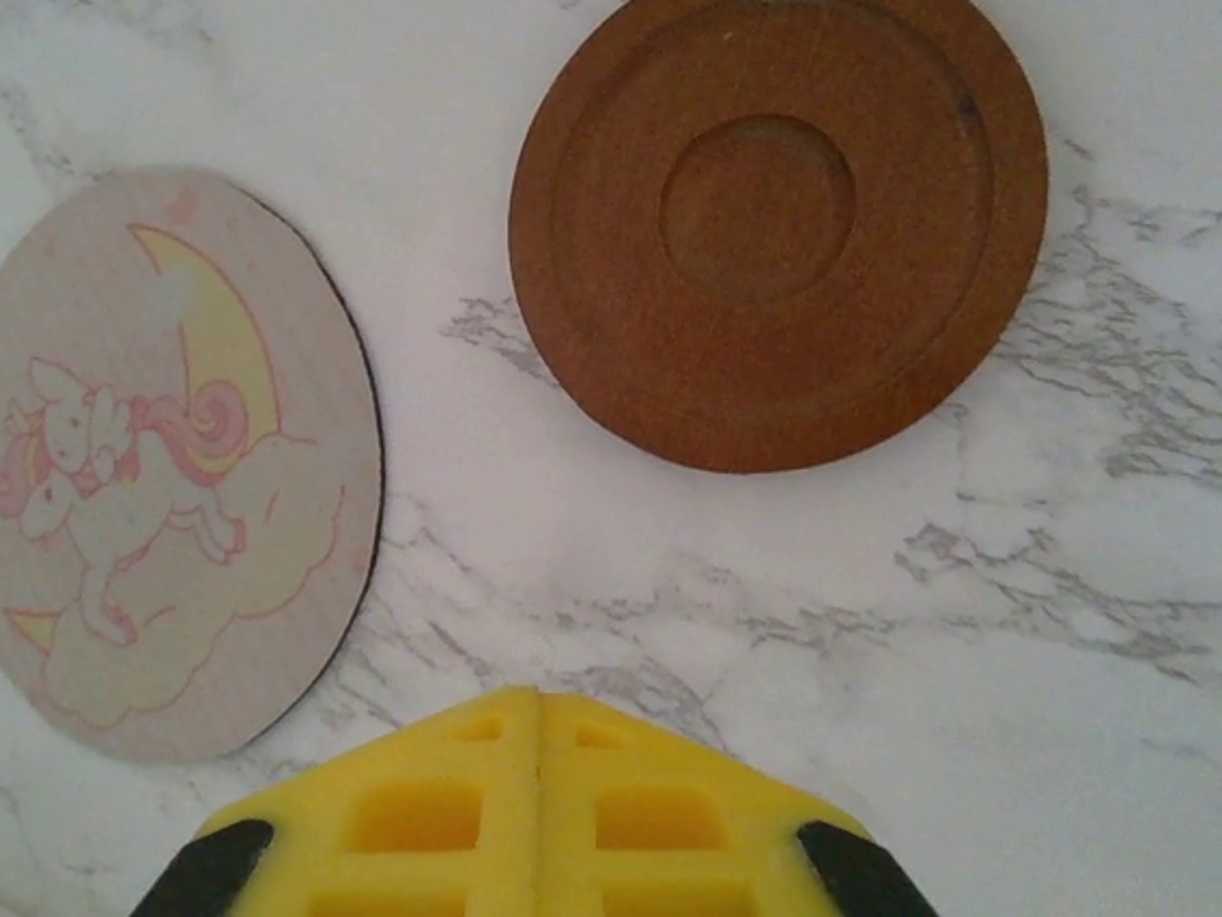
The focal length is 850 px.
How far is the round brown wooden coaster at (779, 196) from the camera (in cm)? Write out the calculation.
True span ≈ 10.8 cm
Edge pixels: (513, 206), (1044, 206)
Span in pixels = 1044 - 513 = 531 px
Distance = focal length * true span / span in pixels = 850 * 10.8 / 531 = 17.3 cm
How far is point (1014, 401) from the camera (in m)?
0.17
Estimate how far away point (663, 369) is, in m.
0.18
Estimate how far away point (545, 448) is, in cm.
20.4
